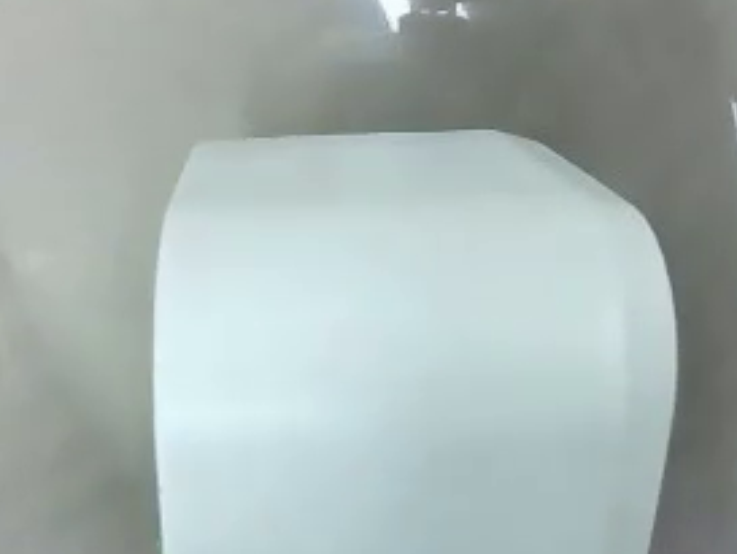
| distance from camera to point x=174, y=4 | 16 cm |
| nearer to lens (point x=79, y=95 / point x=249, y=514) | point x=249, y=514 |
| range to point x=66, y=163 | 17 cm |
| straight-line distance point x=66, y=163 to point x=174, y=4 | 4 cm |
| point x=144, y=44 camera distance | 16 cm |
| camera depth of point x=103, y=241 | 17 cm |
